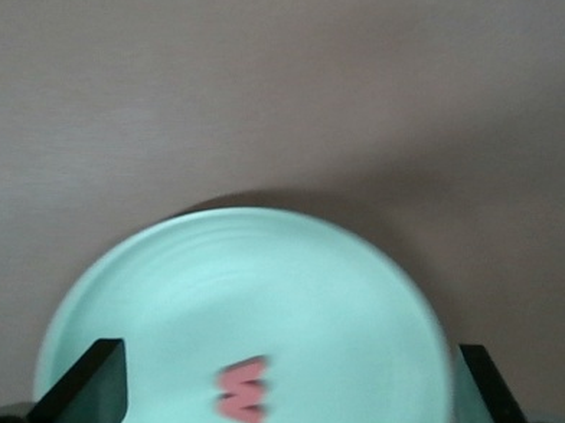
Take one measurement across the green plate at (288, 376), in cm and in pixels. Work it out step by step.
Actual size ~ 19.4 cm
Opposite edges: (41, 353), (446, 353)
Size in pixels = 446 - 41 = 405 px
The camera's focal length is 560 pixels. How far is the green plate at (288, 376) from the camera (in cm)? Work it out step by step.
Depth = focal length * actual size / size in pixels = 560 * 19.4 / 405 = 26.8 cm
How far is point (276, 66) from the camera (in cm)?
27.8
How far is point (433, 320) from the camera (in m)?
0.297
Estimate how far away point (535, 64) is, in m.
0.283
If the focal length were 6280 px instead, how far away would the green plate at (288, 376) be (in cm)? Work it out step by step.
Depth = focal length * actual size / size in pixels = 6280 * 19.4 / 405 = 300.8 cm
